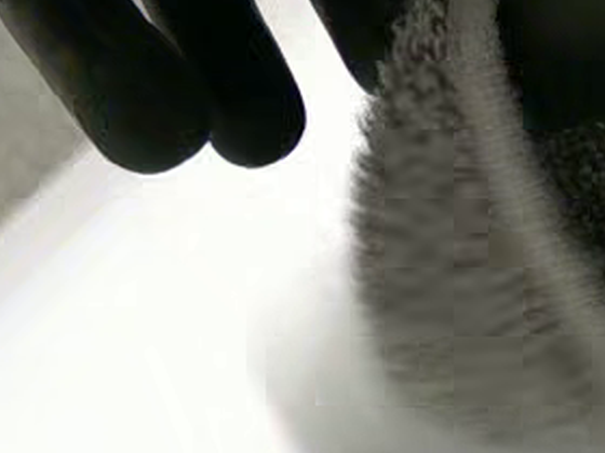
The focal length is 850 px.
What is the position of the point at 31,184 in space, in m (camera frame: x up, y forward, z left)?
(0.030, 0.606, 0.186)

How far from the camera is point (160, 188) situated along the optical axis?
1.421 feet

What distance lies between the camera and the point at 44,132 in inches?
23.61

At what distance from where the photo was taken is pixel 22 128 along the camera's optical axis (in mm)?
594

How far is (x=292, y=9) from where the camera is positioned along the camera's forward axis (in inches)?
20.04

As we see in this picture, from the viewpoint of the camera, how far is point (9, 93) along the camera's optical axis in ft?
1.920

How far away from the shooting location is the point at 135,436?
27.8 centimetres

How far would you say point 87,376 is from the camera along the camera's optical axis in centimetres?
33.5

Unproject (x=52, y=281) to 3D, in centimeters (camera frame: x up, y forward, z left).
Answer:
(-2.7, 44.1, 12.4)

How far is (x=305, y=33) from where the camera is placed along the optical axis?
46.3 centimetres

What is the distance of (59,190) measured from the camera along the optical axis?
1.858 ft

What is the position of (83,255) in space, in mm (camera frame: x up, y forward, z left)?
(-14, 437, 108)
